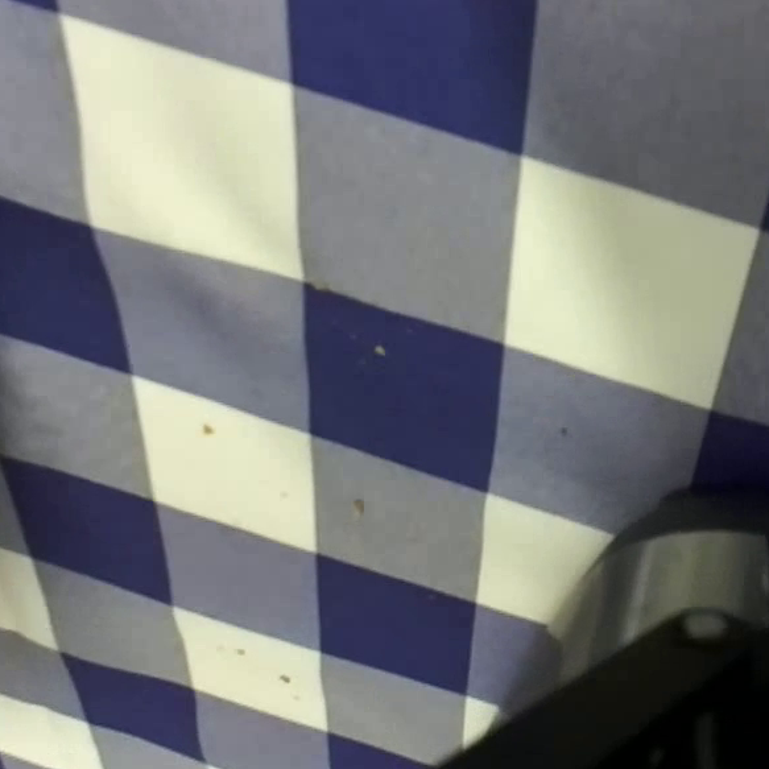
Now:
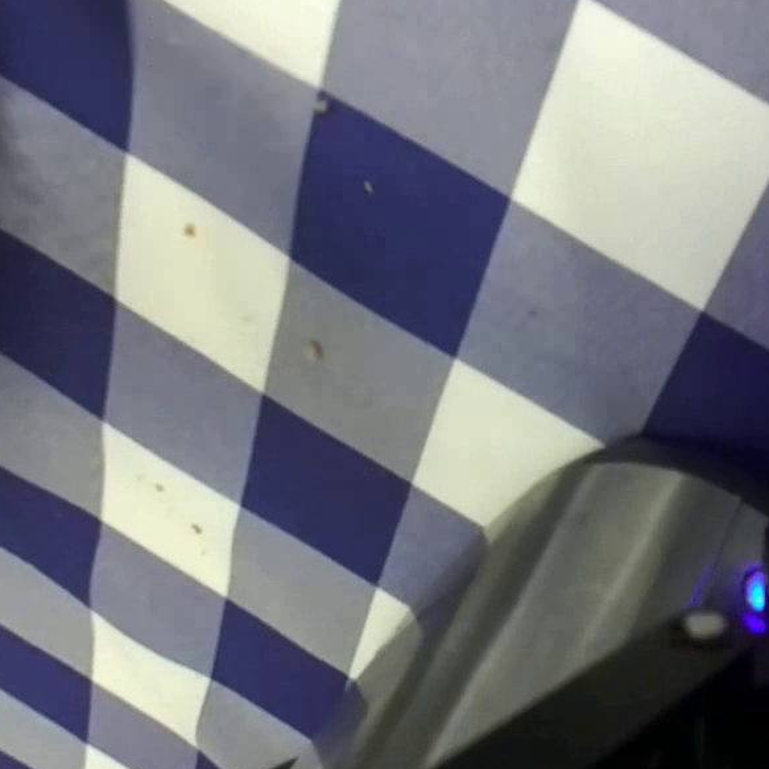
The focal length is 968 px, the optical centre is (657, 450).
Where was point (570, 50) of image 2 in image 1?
[524, 207]
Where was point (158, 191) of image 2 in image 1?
[170, 402]
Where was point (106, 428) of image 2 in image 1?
[176, 610]
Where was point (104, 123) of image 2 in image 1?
[102, 353]
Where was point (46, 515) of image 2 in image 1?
[142, 693]
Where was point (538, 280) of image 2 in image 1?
[549, 409]
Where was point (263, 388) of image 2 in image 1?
[315, 548]
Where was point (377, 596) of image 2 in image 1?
[469, 703]
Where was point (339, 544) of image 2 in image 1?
[421, 666]
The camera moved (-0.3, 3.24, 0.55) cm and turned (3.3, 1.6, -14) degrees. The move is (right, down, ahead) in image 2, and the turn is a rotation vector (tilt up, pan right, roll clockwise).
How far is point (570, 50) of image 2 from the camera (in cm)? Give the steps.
In image 1: (524, 207)
Lens distortion: small
Without the rotation = (524, 207) rotated by (-3.3, -1.6, 14) degrees = (554, 236)
Disparity in y = 236 − 50 = 186 px
Pixels from centre = 236 − 450 = -214 px
Depth = (focal length × move down − pixels from centre × move ahead) ÷ disparity = (968 × 3.24 − (-214) × 0.55) ÷ 186 = (3136.32 − (-117.7)) ÷ 186 = 3254.02 ÷ 186 = 17.5 cm
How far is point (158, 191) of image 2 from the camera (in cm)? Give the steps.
In image 1: (170, 402)
Lens distortion: small
Without the rotation = (170, 402) rotated by (-3.3, -1.6, 14) degrees = (158, 336)
Disparity in y = 336 − 191 = 145 px
Pixels from centre = 336 − 450 = -114 px
Depth = (focal length × move down − pixels from centre × move ahead) ÷ disparity = (968 × 3.24 − (-114) × 0.55) ÷ 145 = (3136.32 − (-62.7)) ÷ 145 = 3199.02 ÷ 145 = 22.1 cm
